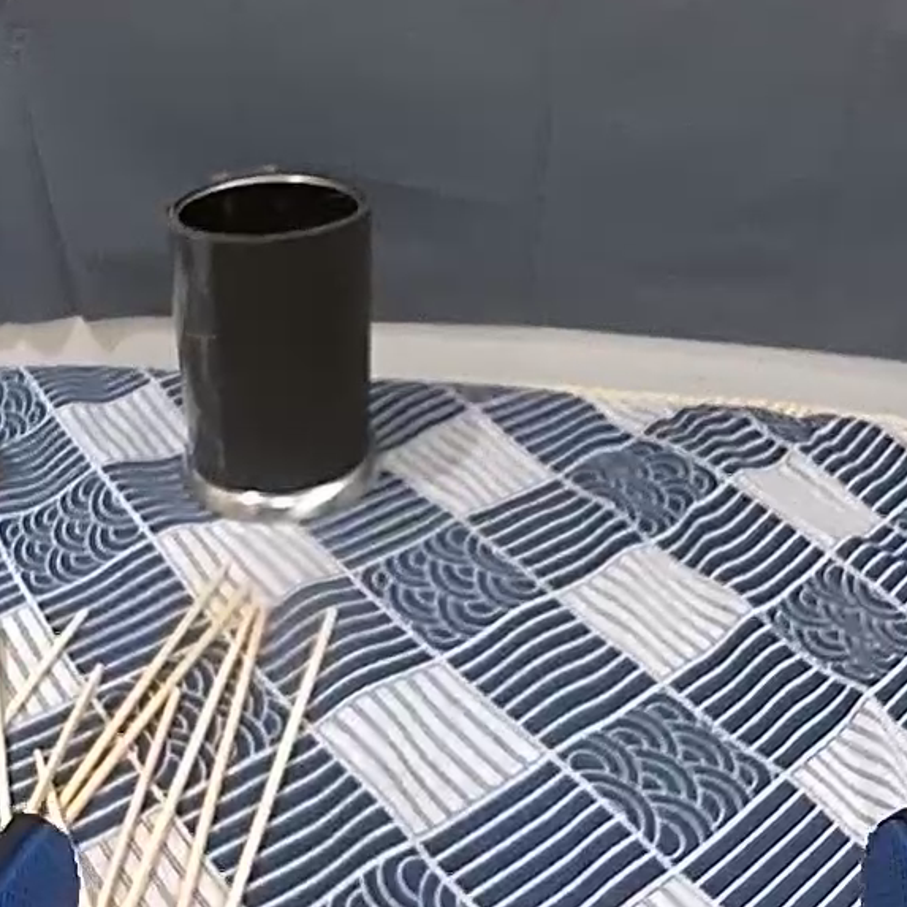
The black cylindrical holder — depth?

17.3 inches

how long is the black cylindrical holder actually, not in the image

7.7 inches

Looking at the picture, what's the actual width of the black cylindrical holder?

3.9 inches

